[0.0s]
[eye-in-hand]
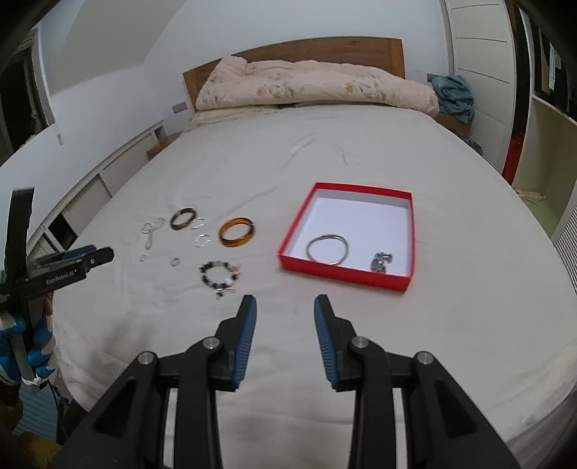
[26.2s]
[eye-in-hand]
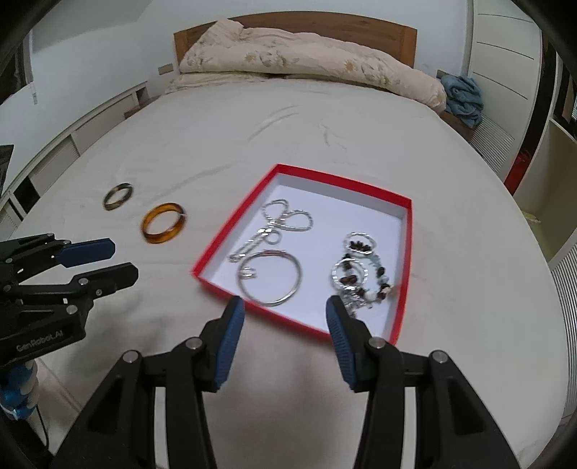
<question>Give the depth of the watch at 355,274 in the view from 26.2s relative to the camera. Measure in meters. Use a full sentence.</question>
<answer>Seen from the camera, the watch at 355,274 in the view from 26.2s lies at a depth of 0.232 metres.</answer>
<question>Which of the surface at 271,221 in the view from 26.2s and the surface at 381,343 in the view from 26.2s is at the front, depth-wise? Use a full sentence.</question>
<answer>Of the two, the surface at 271,221 in the view from 26.2s and the surface at 381,343 in the view from 26.2s, the one nearest the camera is the surface at 381,343 in the view from 26.2s.</answer>
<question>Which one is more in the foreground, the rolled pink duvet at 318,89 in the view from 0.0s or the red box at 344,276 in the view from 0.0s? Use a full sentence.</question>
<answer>The rolled pink duvet at 318,89 in the view from 0.0s and the red box at 344,276 in the view from 0.0s differ in depth, and the closer of them is the red box.</answer>
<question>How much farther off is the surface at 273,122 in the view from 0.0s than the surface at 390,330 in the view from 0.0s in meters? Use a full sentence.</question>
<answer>Compared with the surface at 390,330 in the view from 0.0s, the surface at 273,122 in the view from 0.0s is farther from the lens by 0.803 metres.</answer>
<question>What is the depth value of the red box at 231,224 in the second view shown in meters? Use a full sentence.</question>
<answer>Looking through the camera, the red box at 231,224 in the second view shown is about 0.256 metres away.</answer>
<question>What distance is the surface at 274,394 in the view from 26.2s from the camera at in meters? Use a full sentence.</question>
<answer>The depth at the surface at 274,394 in the view from 26.2s is 0.167 metres.</answer>
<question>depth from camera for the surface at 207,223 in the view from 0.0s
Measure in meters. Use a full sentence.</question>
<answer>The distance between the lens and the surface at 207,223 in the view from 0.0s is 0.491 metres.</answer>
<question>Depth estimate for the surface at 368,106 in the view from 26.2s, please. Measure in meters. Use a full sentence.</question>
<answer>The surface at 368,106 in the view from 26.2s lies at roughly 0.681 metres from the camera.</answer>
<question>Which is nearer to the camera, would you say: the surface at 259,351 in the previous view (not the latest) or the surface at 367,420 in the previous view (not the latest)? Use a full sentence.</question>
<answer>The surface at 259,351 in the previous view (not the latest) and the surface at 367,420 in the previous view (not the latest) differ in depth, and the closer of them is the surface at 367,420 in the previous view (not the latest).</answer>
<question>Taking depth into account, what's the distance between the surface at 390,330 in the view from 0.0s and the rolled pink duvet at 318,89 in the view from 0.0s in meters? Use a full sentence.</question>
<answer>The Euclidean distance from the surface at 390,330 in the view from 0.0s to the rolled pink duvet at 318,89 in the view from 0.0s measures 1.330 metres.</answer>
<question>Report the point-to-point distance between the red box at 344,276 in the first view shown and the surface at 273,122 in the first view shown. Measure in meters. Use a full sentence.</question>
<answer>In the real scene, the red box at 344,276 in the first view shown and the surface at 273,122 in the first view shown are separated by 1.029 metres, point to point.</answer>
